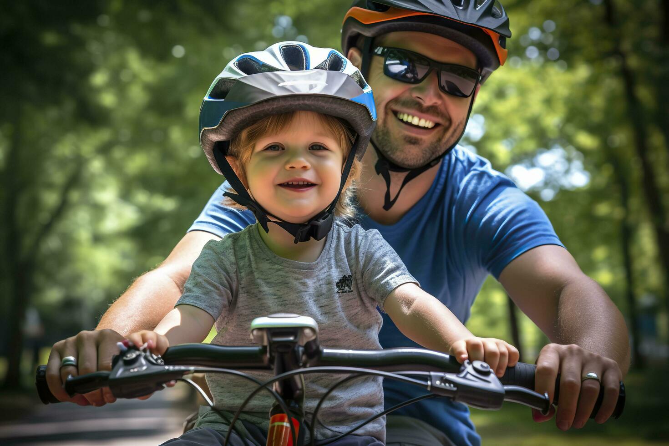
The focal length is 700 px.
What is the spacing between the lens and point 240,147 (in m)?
2.59

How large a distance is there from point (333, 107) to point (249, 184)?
0.42 metres

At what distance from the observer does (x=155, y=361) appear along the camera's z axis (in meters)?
1.81

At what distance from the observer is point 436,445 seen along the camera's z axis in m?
2.88

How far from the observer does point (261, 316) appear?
2428 millimetres

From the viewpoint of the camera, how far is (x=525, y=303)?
3078 millimetres

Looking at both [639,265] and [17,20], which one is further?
[639,265]

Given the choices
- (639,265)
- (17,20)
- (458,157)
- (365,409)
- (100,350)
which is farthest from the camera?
(639,265)

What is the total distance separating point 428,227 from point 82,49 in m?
11.8

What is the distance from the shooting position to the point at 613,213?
18.9 metres

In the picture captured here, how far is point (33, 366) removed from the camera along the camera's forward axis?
30859mm

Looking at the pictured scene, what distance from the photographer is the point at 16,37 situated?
38.9 feet

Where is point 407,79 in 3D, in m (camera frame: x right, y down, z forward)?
(0.36, -0.71, 3.51)

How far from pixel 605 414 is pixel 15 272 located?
21.9 metres

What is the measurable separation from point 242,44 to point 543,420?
11430mm

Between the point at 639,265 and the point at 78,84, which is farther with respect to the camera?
the point at 639,265

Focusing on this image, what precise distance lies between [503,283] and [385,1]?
59.4 inches

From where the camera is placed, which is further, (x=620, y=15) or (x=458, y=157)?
(x=620, y=15)

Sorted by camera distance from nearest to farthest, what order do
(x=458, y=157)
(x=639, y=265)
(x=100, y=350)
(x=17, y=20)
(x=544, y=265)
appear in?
1. (x=100, y=350)
2. (x=544, y=265)
3. (x=458, y=157)
4. (x=17, y=20)
5. (x=639, y=265)

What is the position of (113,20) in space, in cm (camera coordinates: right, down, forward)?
(-417, -382, 1327)

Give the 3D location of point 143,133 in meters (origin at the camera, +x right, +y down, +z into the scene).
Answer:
(-4.41, -2.07, 16.25)

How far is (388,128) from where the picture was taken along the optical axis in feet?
11.6

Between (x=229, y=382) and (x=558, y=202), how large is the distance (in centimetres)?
1518
